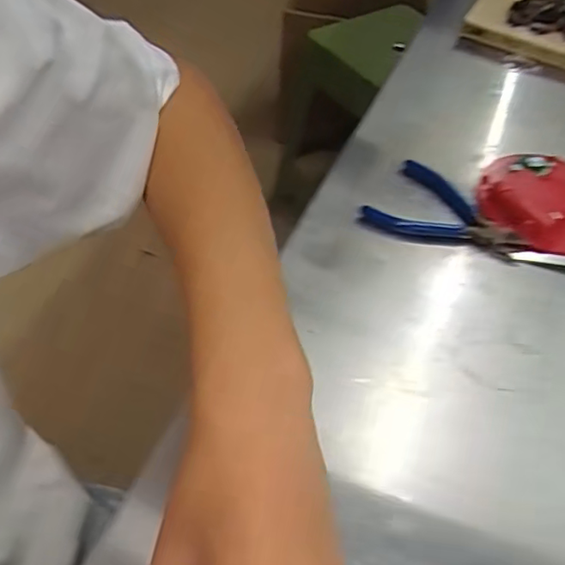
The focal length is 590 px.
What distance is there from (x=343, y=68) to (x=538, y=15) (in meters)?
0.52

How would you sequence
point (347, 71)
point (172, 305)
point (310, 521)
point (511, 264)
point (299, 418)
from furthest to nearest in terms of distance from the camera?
point (347, 71) → point (172, 305) → point (511, 264) → point (299, 418) → point (310, 521)

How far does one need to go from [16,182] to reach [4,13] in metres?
0.07

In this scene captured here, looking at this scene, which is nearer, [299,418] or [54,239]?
[299,418]

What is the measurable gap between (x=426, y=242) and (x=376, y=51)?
0.71m

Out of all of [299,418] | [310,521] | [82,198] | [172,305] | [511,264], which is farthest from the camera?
[172,305]

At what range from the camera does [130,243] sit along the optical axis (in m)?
0.90

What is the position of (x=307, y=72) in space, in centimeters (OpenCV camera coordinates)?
(5.3, -43.1, 122.0)

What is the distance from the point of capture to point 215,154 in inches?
12.74

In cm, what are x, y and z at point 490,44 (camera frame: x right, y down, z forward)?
(22.8, -26.0, 63.8)

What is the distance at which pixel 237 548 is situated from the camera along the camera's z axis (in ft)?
0.71

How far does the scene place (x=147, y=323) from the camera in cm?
93.9

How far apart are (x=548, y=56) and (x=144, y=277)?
0.63m

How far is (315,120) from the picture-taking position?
1.28 metres

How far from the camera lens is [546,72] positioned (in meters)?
0.61

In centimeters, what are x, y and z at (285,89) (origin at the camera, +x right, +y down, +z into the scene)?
(0.8, -42.9, 132.5)

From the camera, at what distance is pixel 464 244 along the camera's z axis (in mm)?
447

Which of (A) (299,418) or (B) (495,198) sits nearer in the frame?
(A) (299,418)

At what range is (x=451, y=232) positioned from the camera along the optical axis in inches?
17.76

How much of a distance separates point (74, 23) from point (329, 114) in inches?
39.30

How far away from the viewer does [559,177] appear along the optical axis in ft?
1.62

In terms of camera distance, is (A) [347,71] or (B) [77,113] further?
(A) [347,71]

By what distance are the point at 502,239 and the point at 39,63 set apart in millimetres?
339
